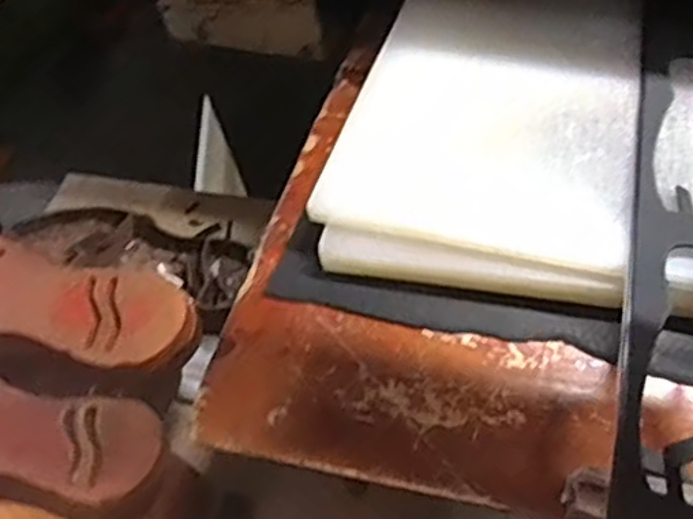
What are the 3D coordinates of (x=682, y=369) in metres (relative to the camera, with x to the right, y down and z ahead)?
(0.241, 0.079, 0.536)

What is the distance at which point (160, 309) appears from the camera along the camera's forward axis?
0.702 meters

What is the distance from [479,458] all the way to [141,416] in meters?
0.272

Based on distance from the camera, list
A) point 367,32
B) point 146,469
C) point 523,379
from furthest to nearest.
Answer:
point 367,32, point 146,469, point 523,379

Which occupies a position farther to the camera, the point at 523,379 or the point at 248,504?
the point at 248,504

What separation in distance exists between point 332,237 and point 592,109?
237mm

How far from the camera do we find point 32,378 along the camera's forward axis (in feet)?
2.550

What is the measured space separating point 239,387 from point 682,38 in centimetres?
45.6

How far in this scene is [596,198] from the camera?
0.578 meters

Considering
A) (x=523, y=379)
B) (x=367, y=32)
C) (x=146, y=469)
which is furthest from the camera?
(x=367, y=32)

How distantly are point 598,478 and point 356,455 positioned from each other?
16.4 cm

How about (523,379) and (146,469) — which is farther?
(146,469)

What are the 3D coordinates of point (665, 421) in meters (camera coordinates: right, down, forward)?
(0.222, 0.113, 0.524)

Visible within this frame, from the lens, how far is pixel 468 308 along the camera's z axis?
0.593 m

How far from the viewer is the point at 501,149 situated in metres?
0.624

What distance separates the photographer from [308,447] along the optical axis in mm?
557

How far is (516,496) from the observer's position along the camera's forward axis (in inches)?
20.42

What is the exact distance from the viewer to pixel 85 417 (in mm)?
662

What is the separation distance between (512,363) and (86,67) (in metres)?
1.923

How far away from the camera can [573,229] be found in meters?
0.575

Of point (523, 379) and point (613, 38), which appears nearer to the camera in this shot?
point (523, 379)

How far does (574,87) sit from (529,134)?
0.220 feet

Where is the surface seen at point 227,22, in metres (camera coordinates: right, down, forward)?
(-0.117, -0.242, 0.832)
